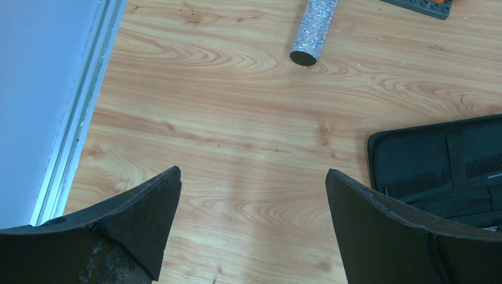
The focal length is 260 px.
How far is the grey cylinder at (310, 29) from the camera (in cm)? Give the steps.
True size: about 3.8 cm
Endpoints: (300, 26), (326, 35)
Apparent size = sqrt((326 - 300)^2 + (35 - 26)^2) = 28 px
Distance from the camera = focal length * true size / apparent size = 260 * 3.8 / 28 = 35.3 cm
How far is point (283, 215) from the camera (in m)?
0.330
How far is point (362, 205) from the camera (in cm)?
10.1
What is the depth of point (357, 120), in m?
0.353
